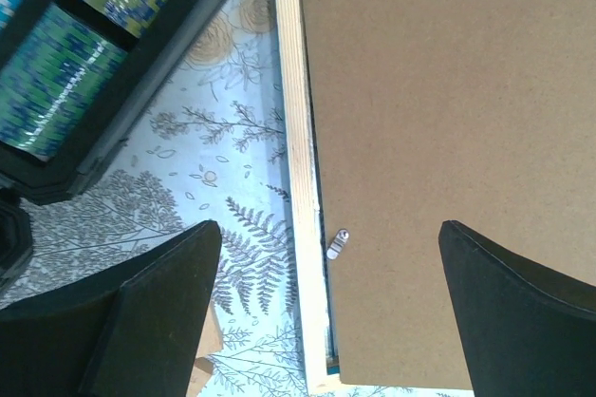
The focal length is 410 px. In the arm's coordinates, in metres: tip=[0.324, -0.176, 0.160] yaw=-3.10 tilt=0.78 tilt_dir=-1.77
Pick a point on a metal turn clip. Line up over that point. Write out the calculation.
Metal turn clip: at (339, 243)
Spot straight below the gripper: (290, 179)
Offset right in the picture ~ 0.032 m
Offset up in the picture ~ -0.045 m
Picture right, in the arm's axes = (cos(yaw), sin(yaw)) = (cos(-3.10), sin(-3.10)) = (-0.999, -0.042)
Picture up, in the arm's axes = (-sin(yaw), cos(yaw)) = (0.042, -0.999)
Move = offset right * picture right + offset up * picture up = 0.032 * (-0.999, -0.042) + (-0.045) * (0.042, -0.999) = (-0.034, 0.044) m
Target = tip + move = (0.324, -0.176) + (-0.034, 0.044) = (0.290, -0.132) m
Distance to move = sqrt((-0.034)**2 + 0.044**2) = 0.056 m
Lined up already (within 0.02 m)? 0.056 >= 0.02, so no
